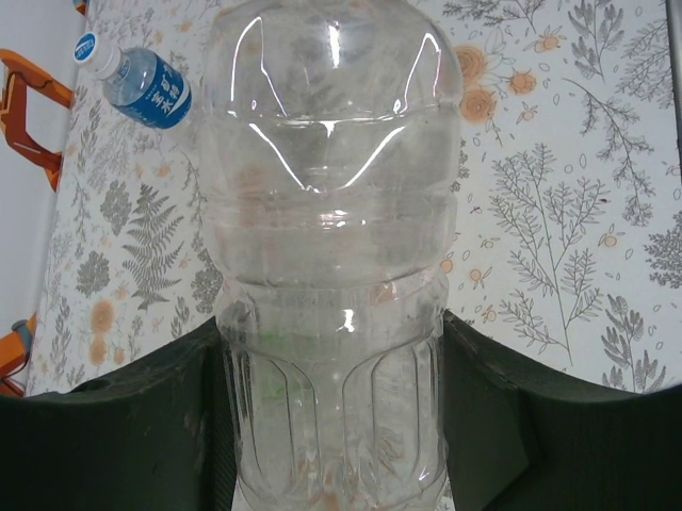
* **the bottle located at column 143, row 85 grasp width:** 0.061 m
